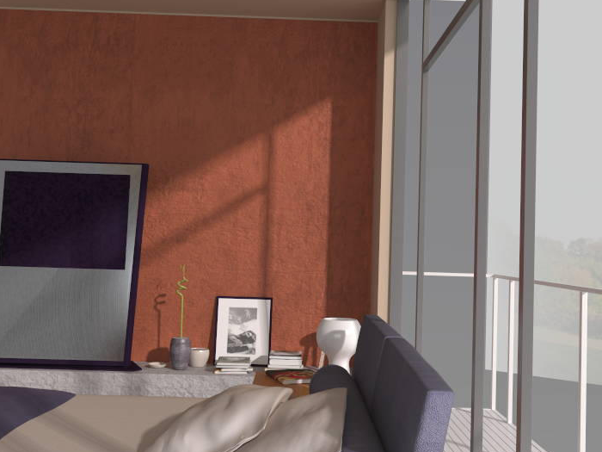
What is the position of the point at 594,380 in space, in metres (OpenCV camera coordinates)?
(8.17, 4.31, 21.20)

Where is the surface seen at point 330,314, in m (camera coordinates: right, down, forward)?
(0.24, 0.73, 6.29)

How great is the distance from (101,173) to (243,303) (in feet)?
5.05

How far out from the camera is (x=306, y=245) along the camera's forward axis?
6307mm

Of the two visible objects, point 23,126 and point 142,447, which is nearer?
point 142,447

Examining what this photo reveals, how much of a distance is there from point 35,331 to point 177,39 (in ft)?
8.54

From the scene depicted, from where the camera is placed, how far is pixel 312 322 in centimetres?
629

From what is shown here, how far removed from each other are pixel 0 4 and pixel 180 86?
5.30 ft

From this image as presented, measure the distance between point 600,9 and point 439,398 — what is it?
22372 mm

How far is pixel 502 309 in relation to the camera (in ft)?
75.5

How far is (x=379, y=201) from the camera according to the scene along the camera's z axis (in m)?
5.79

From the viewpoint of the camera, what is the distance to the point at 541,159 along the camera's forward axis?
22412mm

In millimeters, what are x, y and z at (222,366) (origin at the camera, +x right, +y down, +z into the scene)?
(-593, 1056, 5789)

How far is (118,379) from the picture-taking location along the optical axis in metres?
5.69

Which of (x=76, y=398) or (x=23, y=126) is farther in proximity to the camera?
(x=23, y=126)

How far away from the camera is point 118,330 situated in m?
5.81

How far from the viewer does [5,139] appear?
6.32 metres

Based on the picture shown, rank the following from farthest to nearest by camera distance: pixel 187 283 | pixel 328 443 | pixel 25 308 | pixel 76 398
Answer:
pixel 187 283, pixel 25 308, pixel 76 398, pixel 328 443

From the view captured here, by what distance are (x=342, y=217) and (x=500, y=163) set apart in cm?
1797

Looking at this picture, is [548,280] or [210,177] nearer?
[210,177]

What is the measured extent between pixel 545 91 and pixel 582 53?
1.46 metres

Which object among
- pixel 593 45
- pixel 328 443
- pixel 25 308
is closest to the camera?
pixel 328 443

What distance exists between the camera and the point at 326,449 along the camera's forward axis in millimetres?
1938
